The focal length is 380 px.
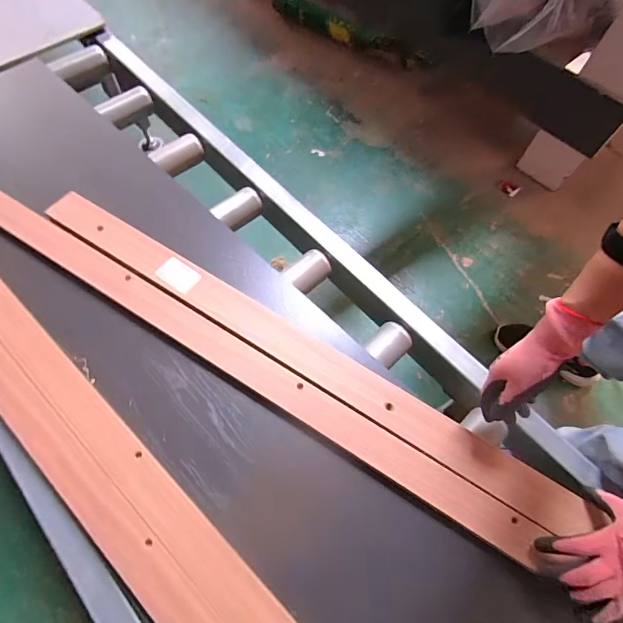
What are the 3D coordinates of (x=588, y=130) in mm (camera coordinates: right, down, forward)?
(823, -538, 1135)

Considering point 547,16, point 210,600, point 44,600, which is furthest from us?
point 547,16

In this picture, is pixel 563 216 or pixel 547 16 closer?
pixel 547 16

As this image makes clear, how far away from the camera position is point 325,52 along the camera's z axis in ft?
5.14

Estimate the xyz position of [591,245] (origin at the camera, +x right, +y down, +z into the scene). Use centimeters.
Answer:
(81.6, -19.3, 111.0)

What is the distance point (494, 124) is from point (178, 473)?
1.37 meters

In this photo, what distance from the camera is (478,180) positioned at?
1.30 metres

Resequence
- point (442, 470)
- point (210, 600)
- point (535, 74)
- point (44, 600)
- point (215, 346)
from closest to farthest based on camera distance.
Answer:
1. point (210, 600)
2. point (442, 470)
3. point (215, 346)
4. point (44, 600)
5. point (535, 74)

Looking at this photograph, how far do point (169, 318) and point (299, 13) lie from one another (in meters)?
1.60

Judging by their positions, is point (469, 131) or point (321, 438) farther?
point (469, 131)

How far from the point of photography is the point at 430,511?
0.49 meters

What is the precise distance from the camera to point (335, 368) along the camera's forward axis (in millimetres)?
557

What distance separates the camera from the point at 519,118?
1227 millimetres

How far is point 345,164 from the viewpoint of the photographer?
1248mm

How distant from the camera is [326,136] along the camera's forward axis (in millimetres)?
1310

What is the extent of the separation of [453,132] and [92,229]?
1186mm

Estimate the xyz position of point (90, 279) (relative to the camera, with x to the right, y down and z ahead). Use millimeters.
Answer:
(-349, -50, 602)

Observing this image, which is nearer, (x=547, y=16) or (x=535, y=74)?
(x=547, y=16)

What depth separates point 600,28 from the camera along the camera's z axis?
1.03 m

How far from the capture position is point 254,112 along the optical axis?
1.33m

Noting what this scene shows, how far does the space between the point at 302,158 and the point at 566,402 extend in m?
1.02

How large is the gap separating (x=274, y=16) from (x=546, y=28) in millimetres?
1173

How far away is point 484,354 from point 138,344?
0.80 m
